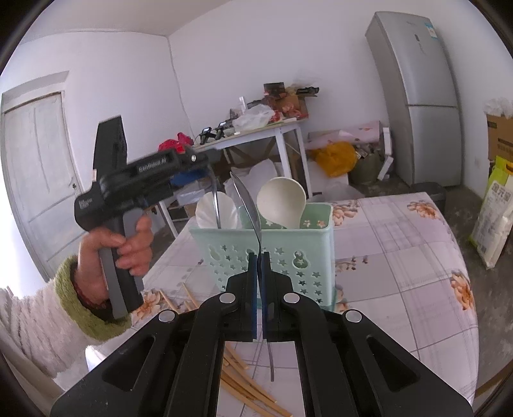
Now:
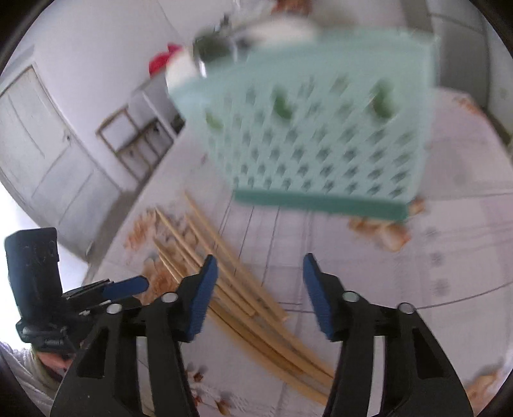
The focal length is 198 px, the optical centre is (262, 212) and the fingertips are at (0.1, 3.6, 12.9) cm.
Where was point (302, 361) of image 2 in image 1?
[255, 391]
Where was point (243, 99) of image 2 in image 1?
[232, 248]
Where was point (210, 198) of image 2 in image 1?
[204, 293]
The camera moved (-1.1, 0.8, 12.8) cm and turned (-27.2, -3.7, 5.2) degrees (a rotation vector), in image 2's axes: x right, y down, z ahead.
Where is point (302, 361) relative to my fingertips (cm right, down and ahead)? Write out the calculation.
Same point in image 1: (255, 391)
Lens distortion: too large to triangulate
Estimated depth ≈ 11.2 cm
Right of the camera ≈ 2.9 cm
Down from the camera ≈ 10.9 cm
Offset = (right, down, depth) − fingertips = (2.9, 10.9, 11.2) − (0.1, 3.6, 12.9) = (2.8, 7.3, -1.7) cm
Is that point where the fingertips would close? no
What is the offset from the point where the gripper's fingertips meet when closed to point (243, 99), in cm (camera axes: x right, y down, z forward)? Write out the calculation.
Same point in image 1: (232, 248)
Lens distortion: too large to triangulate
Estimated depth ≈ 12.1 cm
Right of the camera ≈ -1.3 cm
Down from the camera ≈ -7.8 cm
Offset = (right, down, depth) − fingertips = (-1.3, -7.8, 12.1) − (0.1, 3.6, 12.9) = (-1.4, -11.4, -0.8) cm
Is that point where the fingertips would close? no
